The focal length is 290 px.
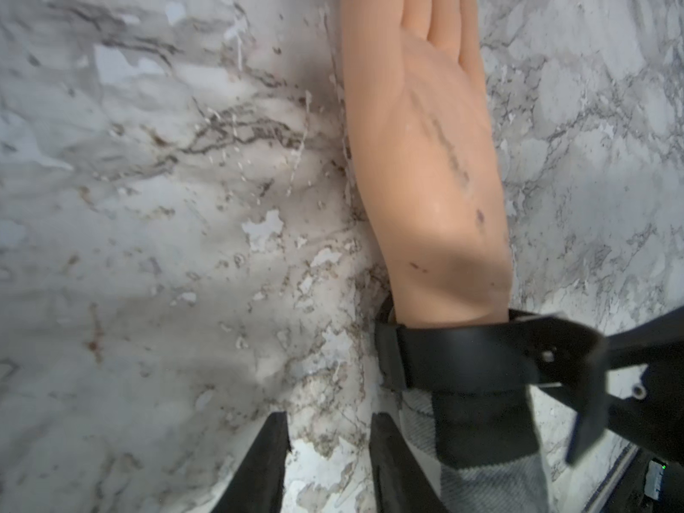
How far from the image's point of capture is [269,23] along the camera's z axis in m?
0.105

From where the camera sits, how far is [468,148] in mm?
101

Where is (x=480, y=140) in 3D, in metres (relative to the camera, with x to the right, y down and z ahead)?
(0.049, -0.039, 0.107)

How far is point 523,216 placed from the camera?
0.662 ft

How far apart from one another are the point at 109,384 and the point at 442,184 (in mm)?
115

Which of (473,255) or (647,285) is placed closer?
(473,255)

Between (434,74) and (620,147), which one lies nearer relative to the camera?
(434,74)

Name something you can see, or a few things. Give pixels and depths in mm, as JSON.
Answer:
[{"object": "checked sleeve", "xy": [490, 470], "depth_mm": 96}, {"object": "watch", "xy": [463, 362], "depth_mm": 96}]

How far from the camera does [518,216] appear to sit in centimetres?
19.8

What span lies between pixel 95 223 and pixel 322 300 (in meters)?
0.078

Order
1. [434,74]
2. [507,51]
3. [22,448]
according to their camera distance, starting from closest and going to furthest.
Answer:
[22,448]
[434,74]
[507,51]

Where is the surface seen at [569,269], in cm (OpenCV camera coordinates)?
(18.2, 1.0, 24.2)

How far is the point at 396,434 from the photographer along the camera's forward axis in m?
0.082

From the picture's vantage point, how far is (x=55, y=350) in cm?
7.3

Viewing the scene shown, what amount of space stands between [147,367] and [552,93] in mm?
289

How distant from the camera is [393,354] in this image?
10.8 cm

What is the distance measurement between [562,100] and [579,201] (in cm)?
7.6

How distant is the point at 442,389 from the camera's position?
0.098m
